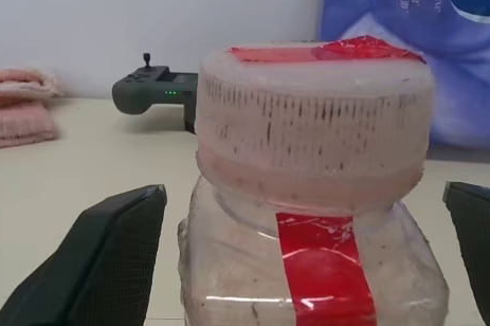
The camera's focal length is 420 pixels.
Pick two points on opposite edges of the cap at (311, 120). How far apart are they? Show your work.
Real size ≈ 3.8 cm
Opposite edges: (197, 114), (428, 128)
Apparent size = √((428 − 197)² + (128 − 114)²) = 231 px
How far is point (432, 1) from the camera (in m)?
0.397
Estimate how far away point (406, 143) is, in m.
0.068
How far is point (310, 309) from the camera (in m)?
0.066
